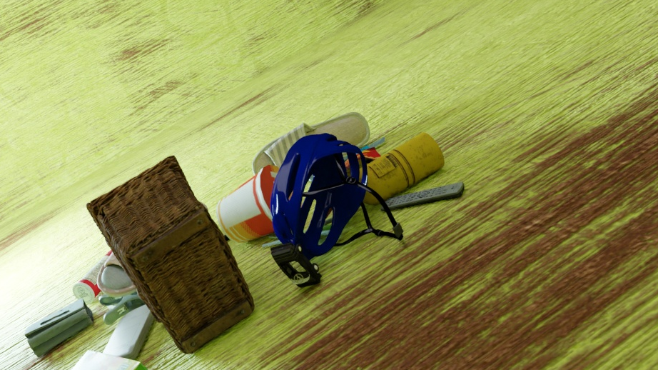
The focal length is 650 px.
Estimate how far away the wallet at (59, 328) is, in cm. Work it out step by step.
Opposite edges: (29, 346), (89, 307)
True span parallel to the image plane ≈ 13.9 cm
Span in pixels = √((89 - 29)² + (346 - 307)²) = 72 px
Depth = focal length · true span / span in pixels = 650 · 13.9 / 72 = 125.5 cm
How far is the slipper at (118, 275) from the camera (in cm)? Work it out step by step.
Opposite edges: (111, 297), (203, 211)
True span parallel to the image plane ≈ 24.0 cm
Span in pixels = √((203 - 111)² + (297 - 211)²) = 126 px
Depth = focal length · true span / span in pixels = 650 · 24.0 / 126 = 123.8 cm
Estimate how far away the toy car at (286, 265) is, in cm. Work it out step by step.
Opposite edges: (276, 245), (315, 284)
True span parallel to the image plane ≈ 7.9 cm
Span in pixels = √((315 - 276)² + (284 - 245)²) = 55 px
Depth = focal length · true span / span in pixels = 650 · 7.9 / 55 = 93.4 cm
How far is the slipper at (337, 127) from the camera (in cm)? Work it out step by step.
Opposite edges: (252, 160), (369, 130)
True span parallel to the image plane ≈ 26.1 cm
Span in pixels = √((369 - 252)² + (160 - 130)²) = 121 px
Depth = focal length · true span / span in pixels = 650 · 26.1 / 121 = 140.2 cm
